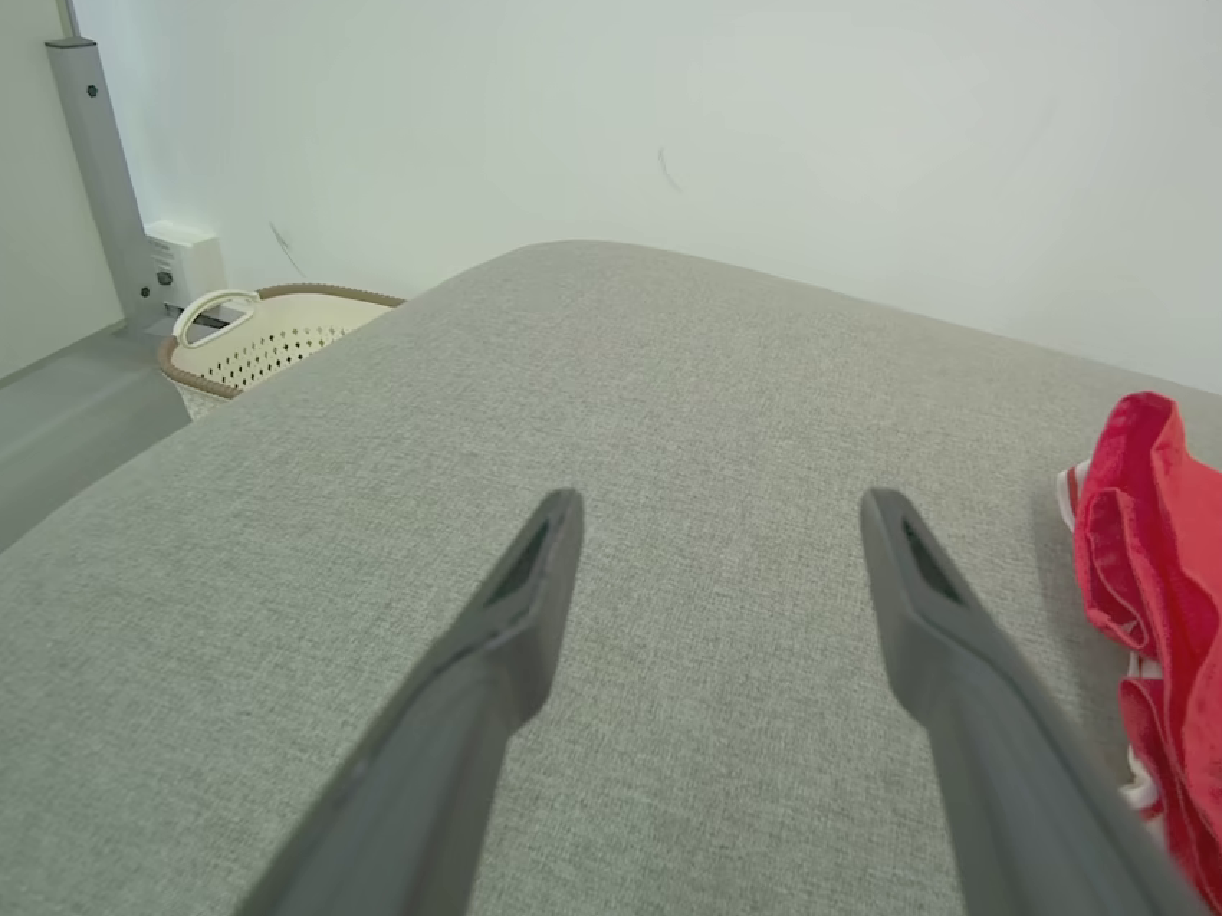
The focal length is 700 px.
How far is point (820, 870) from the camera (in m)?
0.17
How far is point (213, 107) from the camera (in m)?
0.73
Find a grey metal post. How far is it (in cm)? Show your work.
Location: (71, 53)
Edge pixels: (69, 38), (145, 327)
Size in pixels = √((145 - 69)² + (327 - 38)²) = 299 px
True size ≈ 30.2 cm
Distance from the camera = focal length · true size / size in pixels = 700 · 30.2 / 299 = 70.7 cm
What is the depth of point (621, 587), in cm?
22.9
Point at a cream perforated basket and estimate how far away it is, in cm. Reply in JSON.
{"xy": [301, 315], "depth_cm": 77.8}
